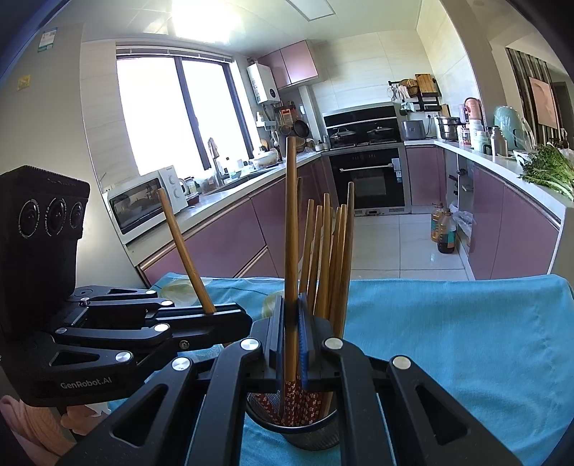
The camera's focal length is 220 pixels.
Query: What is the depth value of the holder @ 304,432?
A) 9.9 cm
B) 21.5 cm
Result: A) 9.9 cm
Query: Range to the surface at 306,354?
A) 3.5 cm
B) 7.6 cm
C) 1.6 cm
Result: B) 7.6 cm
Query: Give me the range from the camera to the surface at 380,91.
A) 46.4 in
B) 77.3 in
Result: B) 77.3 in
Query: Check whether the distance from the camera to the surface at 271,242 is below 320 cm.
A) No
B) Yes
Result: B) Yes
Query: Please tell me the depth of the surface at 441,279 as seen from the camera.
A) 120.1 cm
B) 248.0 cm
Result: A) 120.1 cm
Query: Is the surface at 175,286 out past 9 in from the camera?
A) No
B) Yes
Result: B) Yes
